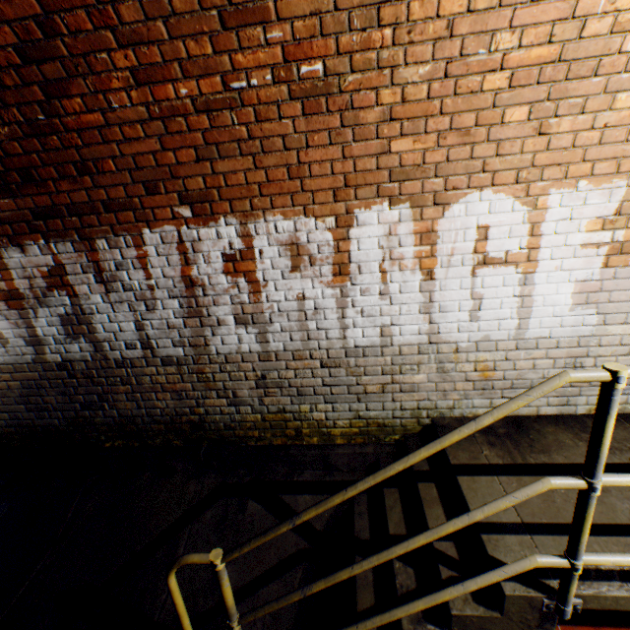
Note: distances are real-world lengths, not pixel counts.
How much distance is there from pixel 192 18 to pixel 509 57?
179cm

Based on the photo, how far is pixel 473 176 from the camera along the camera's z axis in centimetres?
217

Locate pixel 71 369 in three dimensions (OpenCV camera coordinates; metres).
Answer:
(-2.39, 0.53, 3.08)

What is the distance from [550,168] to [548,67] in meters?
0.58

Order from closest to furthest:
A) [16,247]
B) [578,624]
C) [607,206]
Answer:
[578,624] → [607,206] → [16,247]

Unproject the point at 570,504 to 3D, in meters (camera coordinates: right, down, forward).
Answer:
(1.60, 1.19, 1.97)

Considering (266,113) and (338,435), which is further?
(338,435)

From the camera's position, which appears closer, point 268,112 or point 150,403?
point 268,112

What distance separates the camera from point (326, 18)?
171 cm

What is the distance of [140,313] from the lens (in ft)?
9.21

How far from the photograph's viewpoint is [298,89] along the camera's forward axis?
195 cm

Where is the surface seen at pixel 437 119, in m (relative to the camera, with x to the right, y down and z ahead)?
(0.78, -1.25, 2.01)

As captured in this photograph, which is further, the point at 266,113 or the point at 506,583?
the point at 266,113

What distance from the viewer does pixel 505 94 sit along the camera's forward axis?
1.92 meters

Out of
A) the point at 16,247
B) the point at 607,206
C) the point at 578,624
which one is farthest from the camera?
the point at 16,247

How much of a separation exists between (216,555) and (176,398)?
1722mm

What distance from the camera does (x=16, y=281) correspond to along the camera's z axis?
2.79 metres

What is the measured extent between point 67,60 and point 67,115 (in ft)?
1.10

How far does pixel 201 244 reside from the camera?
2529 mm

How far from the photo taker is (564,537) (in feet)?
5.87

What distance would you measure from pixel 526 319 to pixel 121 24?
3.31m

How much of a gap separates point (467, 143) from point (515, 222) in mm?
674

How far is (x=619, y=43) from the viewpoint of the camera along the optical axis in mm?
1744
